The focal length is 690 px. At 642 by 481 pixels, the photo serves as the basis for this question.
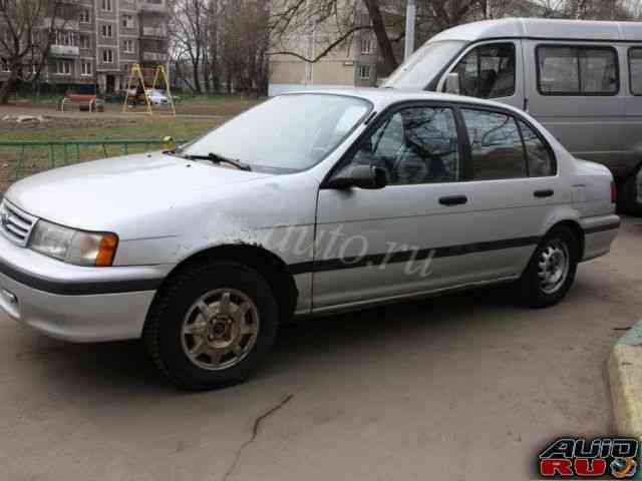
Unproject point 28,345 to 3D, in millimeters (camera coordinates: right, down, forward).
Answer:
(-1802, 646, 4281)

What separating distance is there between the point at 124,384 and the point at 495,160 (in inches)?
113

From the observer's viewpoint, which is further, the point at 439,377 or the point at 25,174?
the point at 25,174

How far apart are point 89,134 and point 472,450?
57.8 ft

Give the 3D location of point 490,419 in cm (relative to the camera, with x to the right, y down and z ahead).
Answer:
(88, 93, 362)

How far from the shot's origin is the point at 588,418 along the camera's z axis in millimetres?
3674

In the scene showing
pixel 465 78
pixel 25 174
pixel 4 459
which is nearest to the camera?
pixel 4 459

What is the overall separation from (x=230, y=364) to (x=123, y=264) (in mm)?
858

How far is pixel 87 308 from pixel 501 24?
22.4ft

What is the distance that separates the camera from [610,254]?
7578mm

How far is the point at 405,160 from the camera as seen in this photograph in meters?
4.39

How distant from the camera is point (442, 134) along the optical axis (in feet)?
15.2

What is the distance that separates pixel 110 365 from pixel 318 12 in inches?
784

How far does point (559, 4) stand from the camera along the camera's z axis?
27234 millimetres

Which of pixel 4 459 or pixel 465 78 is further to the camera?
pixel 465 78

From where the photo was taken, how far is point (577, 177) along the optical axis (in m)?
5.39

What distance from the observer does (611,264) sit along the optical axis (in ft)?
23.4

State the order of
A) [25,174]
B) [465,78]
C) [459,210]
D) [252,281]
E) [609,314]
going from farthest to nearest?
[25,174] → [465,78] → [609,314] → [459,210] → [252,281]

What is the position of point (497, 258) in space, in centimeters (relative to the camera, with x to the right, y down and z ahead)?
(125, 12, 493)

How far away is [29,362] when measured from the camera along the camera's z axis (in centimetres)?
404

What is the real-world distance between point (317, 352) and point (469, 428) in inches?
49.2

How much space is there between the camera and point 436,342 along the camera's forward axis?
4.71 metres
